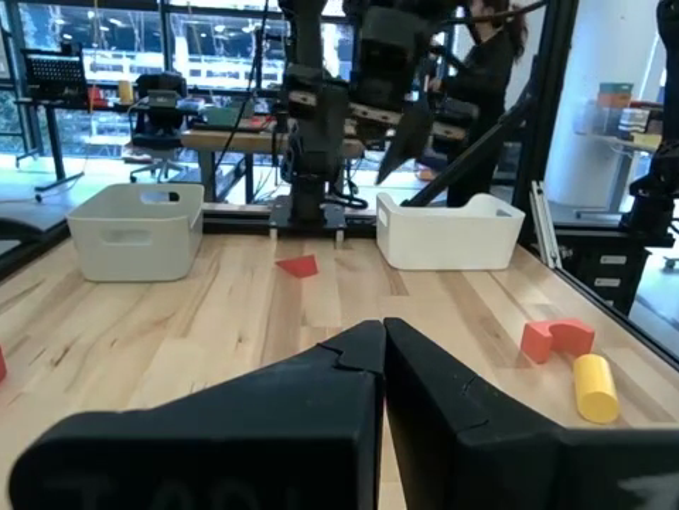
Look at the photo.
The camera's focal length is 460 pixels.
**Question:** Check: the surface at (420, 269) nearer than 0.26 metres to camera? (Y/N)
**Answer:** N

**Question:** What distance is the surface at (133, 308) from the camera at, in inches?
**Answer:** 19.8 inches

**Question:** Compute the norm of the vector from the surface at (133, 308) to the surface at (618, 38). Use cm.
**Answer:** 421.5 centimetres

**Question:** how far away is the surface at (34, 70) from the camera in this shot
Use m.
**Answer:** 3.746 metres

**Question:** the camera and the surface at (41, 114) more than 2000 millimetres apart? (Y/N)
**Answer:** Y

